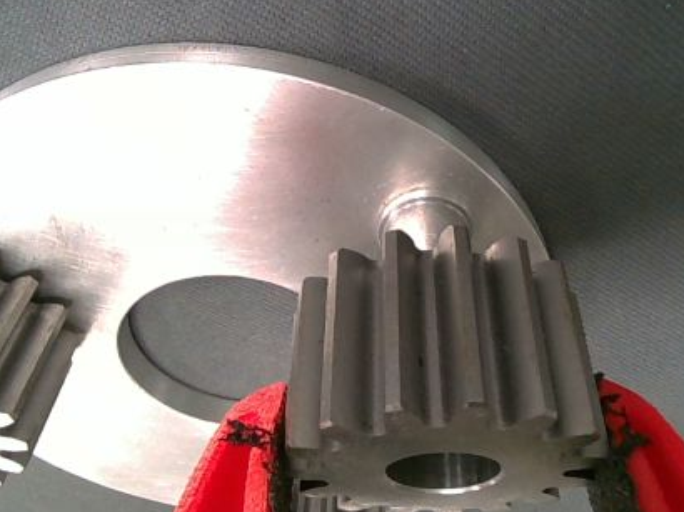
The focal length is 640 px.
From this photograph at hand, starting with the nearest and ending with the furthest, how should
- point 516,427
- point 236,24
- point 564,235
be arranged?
1. point 516,427
2. point 236,24
3. point 564,235

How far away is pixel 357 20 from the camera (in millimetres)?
98

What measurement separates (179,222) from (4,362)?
0.129ft

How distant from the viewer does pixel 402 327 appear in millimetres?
77

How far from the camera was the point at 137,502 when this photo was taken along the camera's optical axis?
0.642ft

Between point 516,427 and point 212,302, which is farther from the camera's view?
point 212,302

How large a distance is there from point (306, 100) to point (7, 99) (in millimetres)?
48

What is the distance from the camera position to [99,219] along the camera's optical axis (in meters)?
0.117

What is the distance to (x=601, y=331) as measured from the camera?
0.139 meters

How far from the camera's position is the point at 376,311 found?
83mm

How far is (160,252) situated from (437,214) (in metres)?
0.052

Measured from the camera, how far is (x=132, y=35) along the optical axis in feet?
0.332

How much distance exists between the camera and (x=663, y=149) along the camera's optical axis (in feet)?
0.359

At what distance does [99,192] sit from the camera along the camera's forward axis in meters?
0.113

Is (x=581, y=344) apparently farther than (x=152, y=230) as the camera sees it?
No

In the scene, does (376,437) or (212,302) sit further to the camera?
(212,302)

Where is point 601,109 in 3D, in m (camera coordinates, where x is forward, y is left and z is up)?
(0.105, -0.044, 0.025)

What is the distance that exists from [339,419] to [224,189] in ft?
0.174

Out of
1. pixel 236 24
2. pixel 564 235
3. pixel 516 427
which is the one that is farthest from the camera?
pixel 564 235

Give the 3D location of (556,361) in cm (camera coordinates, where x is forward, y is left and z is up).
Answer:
(7.9, -2.7, -1.3)

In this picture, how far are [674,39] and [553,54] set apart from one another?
0.019 m

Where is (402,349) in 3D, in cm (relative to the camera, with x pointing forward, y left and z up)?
(7.5, -0.7, -1.1)
